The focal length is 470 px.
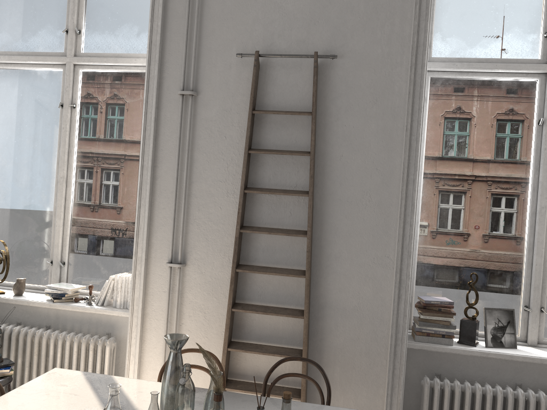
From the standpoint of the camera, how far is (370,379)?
301cm

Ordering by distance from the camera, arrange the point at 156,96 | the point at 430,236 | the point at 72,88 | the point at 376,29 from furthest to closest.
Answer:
1. the point at 72,88
2. the point at 430,236
3. the point at 156,96
4. the point at 376,29

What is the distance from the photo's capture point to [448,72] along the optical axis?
3403 millimetres

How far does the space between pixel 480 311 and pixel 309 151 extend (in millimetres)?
1691

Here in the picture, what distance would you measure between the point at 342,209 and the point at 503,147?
131 centimetres

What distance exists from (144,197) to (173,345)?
138 cm

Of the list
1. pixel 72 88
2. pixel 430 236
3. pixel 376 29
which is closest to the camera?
pixel 376 29

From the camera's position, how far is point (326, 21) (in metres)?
3.06

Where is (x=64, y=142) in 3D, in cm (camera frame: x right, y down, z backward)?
(-171, -55, -387)

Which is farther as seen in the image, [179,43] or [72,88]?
[72,88]

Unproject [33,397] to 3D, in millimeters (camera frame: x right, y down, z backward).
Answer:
(-1177, 924, -2322)

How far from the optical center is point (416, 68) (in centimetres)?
296

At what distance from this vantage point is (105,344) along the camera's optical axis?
3.45 meters

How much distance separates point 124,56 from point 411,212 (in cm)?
256

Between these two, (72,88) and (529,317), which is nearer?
(529,317)

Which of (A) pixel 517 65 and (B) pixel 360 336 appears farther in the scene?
(A) pixel 517 65

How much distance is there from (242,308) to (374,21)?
202cm

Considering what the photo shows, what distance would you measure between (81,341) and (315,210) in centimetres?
199

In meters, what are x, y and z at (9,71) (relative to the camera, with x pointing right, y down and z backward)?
(-2.24, -1.17, -4.01)

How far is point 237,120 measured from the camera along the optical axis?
316 centimetres

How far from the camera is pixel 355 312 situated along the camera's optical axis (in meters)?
3.02

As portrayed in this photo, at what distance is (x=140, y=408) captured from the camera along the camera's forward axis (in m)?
2.29

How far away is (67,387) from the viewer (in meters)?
2.47
